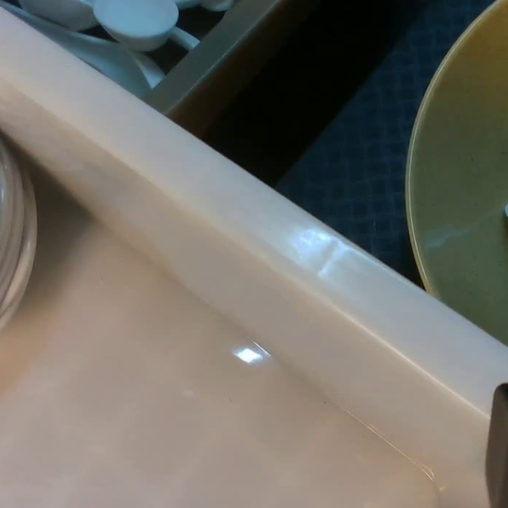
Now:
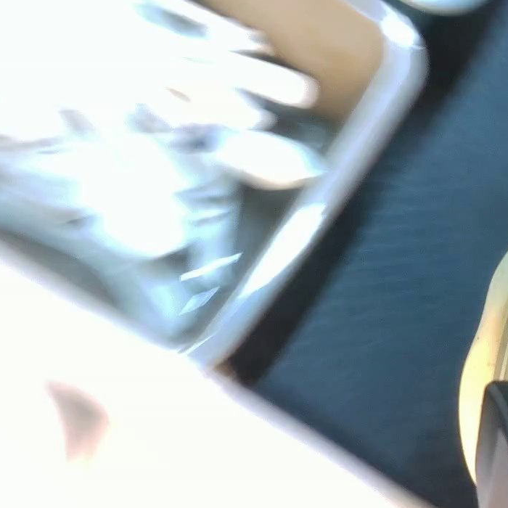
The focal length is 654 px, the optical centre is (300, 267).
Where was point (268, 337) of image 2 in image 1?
[300, 156]
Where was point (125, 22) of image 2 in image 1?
out of view
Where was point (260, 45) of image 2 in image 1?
out of view
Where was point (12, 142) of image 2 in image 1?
out of view
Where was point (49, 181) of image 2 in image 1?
out of view
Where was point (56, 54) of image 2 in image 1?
out of view
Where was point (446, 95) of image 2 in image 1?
out of view
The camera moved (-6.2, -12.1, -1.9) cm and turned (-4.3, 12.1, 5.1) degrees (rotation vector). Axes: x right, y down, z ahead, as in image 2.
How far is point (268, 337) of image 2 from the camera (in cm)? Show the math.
Same point in image 1: (300, 156)
Lens distortion: small
Corrected for the turn = (300, 156) rotated by (4.3, -12.1, -5.1) degrees = (146, 108)
Parallax in y = 108 - 337 = -229 px
Pixels from centre = 108 - 267 = -159 px
Depth = (focal length × move down - pixels from centre × move ahead) / parallax = (654 × (-12.1) - (-159) × (-1.9)) / (-229) = (-7913.4 - 302.1) / (-229) = -8215.5 / (-229) = 35.9 cm
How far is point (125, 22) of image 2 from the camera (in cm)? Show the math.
Same point in image 1: out of view, so can't triangulate
Depth by eye ≈ 32.6 cm
